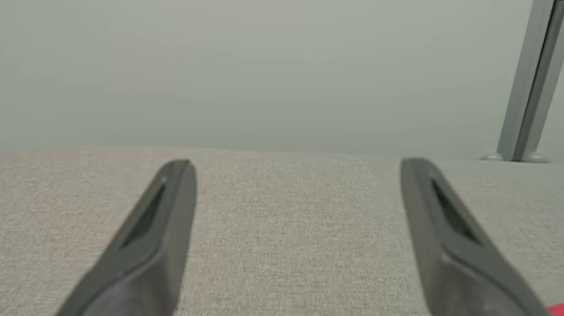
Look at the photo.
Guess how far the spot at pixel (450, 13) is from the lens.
I'd estimate 661 mm.
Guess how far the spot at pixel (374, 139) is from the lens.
I'd estimate 750 mm.
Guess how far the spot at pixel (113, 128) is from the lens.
I'd estimate 743 mm.
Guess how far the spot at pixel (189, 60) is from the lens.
I'd estimate 692 mm.
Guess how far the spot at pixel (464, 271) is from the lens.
I'd estimate 77 mm.
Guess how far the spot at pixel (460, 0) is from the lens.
I'd estimate 653 mm.
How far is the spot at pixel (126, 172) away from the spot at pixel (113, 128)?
Close to 313 mm.
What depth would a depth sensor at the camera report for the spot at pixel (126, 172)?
Looks like 452 mm.
